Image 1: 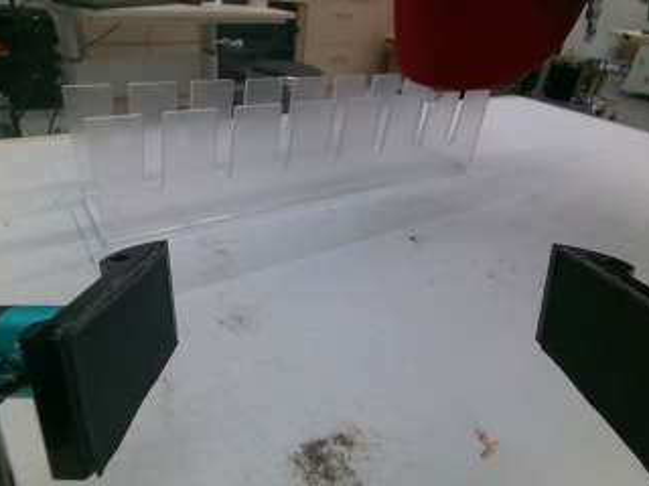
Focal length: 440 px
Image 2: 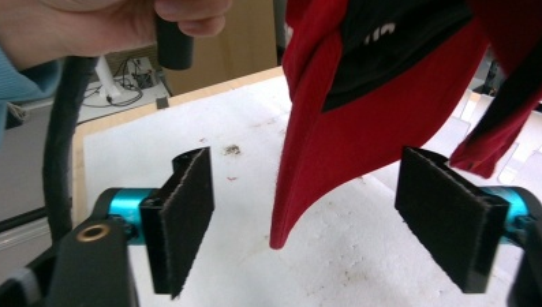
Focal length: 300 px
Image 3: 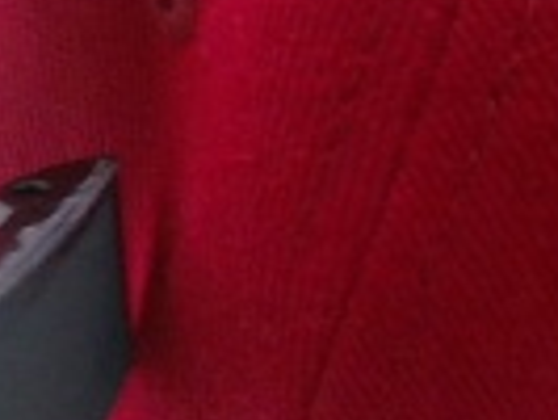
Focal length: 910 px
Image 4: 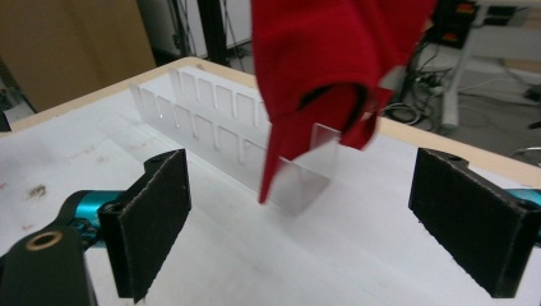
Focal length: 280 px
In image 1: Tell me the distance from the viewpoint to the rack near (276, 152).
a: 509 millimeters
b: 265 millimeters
b

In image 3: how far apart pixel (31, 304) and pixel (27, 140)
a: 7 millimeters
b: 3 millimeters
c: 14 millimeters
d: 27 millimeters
d

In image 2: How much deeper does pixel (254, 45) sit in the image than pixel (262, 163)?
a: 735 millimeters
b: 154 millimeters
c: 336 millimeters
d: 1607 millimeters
d

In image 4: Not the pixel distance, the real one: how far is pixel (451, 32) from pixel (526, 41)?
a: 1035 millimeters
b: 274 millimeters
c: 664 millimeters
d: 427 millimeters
a

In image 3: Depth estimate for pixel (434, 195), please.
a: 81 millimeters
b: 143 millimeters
a

